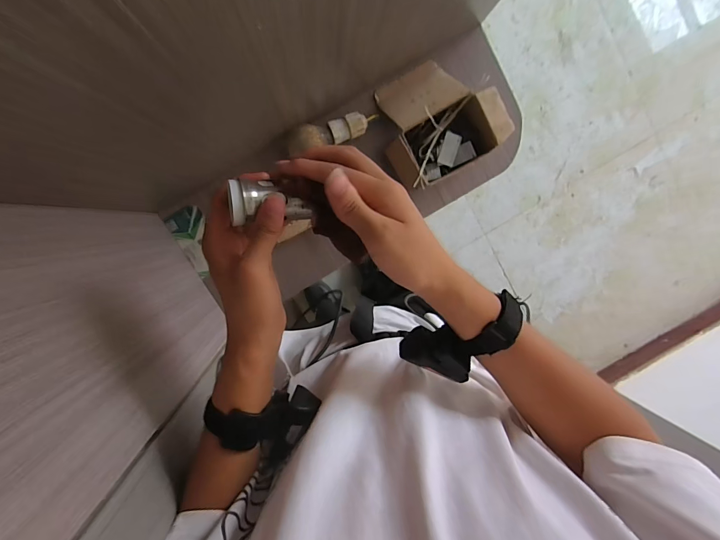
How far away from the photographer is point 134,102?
271mm

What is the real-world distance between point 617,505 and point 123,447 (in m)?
0.388

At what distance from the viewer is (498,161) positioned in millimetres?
659

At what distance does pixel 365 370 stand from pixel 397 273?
0.465 feet

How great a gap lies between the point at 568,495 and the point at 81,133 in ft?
1.474

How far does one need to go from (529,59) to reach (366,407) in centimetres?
169.4

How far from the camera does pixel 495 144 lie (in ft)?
1.968

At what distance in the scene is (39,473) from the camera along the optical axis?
0.709 ft

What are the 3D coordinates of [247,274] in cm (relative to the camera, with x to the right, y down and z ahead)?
(-8.8, 0.3, 28.0)

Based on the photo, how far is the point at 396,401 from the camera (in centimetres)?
33.0

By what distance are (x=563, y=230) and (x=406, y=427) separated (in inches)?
63.34

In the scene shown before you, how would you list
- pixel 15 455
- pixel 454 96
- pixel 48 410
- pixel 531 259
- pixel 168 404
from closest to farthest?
pixel 15 455, pixel 48 410, pixel 168 404, pixel 454 96, pixel 531 259

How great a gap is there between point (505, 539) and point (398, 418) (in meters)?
0.113

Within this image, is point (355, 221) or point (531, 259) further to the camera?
point (531, 259)

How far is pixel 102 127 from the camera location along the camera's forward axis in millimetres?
283

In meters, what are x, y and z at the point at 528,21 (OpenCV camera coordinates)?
(0.686, -1.017, 1.529)

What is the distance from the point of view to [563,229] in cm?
163.2

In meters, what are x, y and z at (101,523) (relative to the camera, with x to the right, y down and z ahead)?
(-0.178, 0.175, 0.243)

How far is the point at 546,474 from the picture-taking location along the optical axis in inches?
11.40

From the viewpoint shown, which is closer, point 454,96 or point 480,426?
point 480,426

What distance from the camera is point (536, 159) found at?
157.9 cm

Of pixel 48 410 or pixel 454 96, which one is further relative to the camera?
pixel 454 96

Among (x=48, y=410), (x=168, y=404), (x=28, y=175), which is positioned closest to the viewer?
(x=48, y=410)
